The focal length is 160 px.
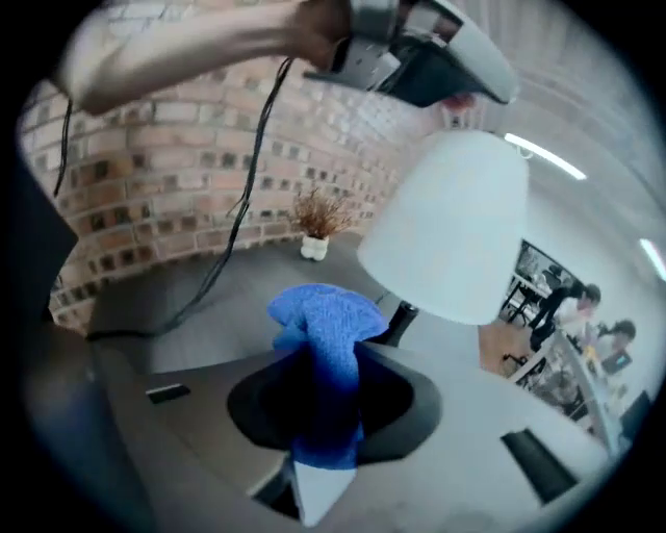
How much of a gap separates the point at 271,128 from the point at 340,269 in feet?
1.799

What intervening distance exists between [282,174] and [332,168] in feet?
0.875

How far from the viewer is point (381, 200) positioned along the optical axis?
1.181 meters

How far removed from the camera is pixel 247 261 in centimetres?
48.0

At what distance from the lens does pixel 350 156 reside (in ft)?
2.339

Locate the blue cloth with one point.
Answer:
[324, 316]

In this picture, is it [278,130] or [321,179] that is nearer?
[278,130]

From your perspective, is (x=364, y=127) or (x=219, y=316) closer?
(x=219, y=316)

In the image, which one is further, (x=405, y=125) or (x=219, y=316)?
(x=405, y=125)

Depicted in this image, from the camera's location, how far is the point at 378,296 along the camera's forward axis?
47.6 cm

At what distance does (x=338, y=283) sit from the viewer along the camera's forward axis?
0.491m

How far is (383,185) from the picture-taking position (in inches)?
43.04

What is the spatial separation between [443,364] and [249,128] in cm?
83.1

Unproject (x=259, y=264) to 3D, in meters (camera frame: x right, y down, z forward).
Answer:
(-0.241, 0.003, 0.482)

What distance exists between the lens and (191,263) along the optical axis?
0.395 m

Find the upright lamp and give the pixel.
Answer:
[447, 224]

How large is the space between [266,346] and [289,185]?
56.1 cm

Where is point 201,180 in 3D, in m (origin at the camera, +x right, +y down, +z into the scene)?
(-0.384, -0.242, 0.342)

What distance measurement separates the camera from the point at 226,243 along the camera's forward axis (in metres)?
0.492
